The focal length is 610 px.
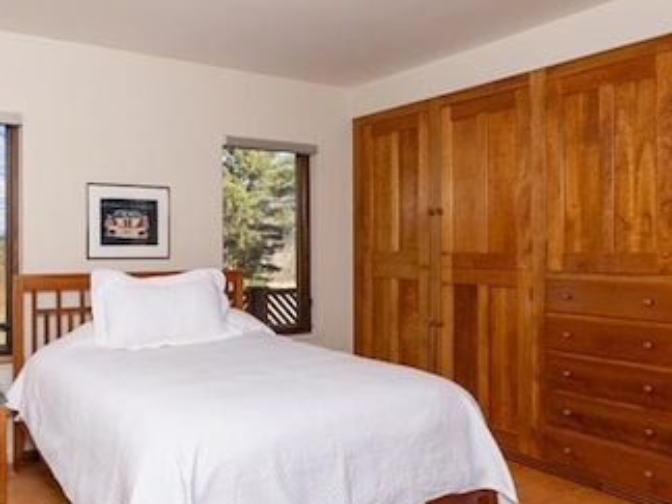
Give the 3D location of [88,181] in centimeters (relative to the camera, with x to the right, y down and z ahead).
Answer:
(-157, -45, 363)

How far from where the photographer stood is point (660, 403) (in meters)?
3.38

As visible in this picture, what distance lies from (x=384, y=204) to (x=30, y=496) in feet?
10.3

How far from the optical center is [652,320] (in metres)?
3.40

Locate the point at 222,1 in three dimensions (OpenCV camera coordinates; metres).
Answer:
(-0.60, -1.30, 3.12)

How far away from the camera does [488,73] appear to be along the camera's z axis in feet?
13.6

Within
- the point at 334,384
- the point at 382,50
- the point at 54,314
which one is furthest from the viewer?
the point at 382,50

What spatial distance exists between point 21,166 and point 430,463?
2.74 meters

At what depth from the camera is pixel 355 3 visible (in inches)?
130

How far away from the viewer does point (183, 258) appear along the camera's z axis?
410 cm

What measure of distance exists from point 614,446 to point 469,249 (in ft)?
4.45

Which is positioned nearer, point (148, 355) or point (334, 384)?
point (334, 384)

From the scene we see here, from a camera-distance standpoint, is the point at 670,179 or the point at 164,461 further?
the point at 670,179

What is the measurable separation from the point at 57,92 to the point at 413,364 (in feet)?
9.97

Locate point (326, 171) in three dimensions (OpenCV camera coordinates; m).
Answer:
(-0.11, -0.64, 4.93)

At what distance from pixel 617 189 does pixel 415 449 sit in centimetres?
194

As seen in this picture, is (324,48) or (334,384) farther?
(324,48)

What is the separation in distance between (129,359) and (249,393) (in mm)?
862

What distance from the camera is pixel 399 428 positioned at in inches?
91.0

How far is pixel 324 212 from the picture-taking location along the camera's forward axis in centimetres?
491

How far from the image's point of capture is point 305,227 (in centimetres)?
490

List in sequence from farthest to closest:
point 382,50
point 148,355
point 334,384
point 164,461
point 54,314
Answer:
point 382,50 → point 54,314 → point 148,355 → point 334,384 → point 164,461

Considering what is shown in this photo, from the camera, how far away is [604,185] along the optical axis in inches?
141
